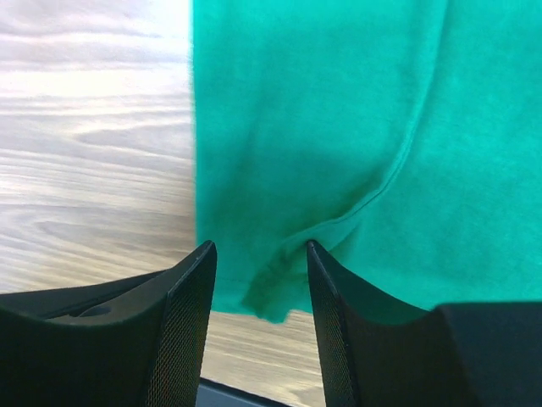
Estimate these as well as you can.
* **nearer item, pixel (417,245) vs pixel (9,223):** Pixel (417,245).
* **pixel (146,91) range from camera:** 16.8 cm.
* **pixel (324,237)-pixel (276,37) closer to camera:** Pixel (276,37).
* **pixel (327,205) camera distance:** 15.6 cm.
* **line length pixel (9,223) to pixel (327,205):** 24.8 cm.
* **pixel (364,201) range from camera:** 14.8 cm.
